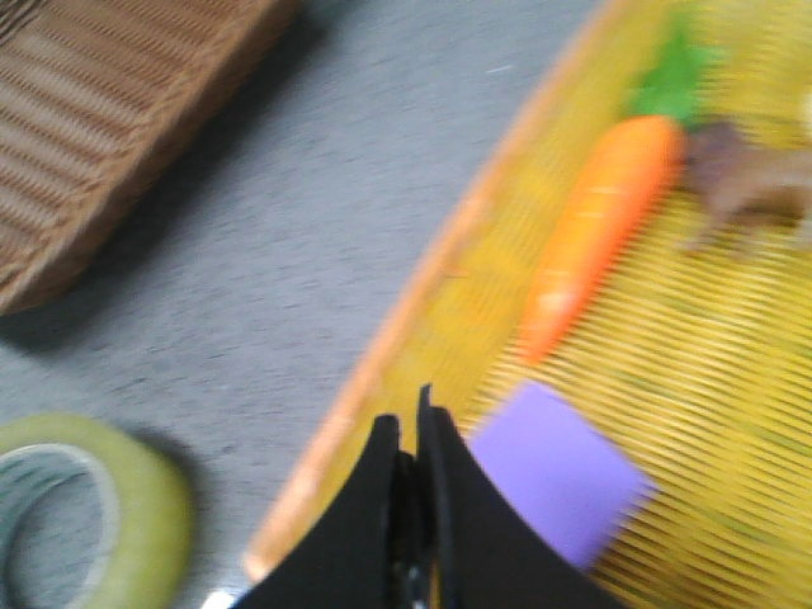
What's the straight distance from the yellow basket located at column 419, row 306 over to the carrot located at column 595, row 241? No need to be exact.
10 centimeters
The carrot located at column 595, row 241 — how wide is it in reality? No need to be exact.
4 centimeters
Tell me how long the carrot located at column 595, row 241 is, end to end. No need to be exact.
17 centimeters
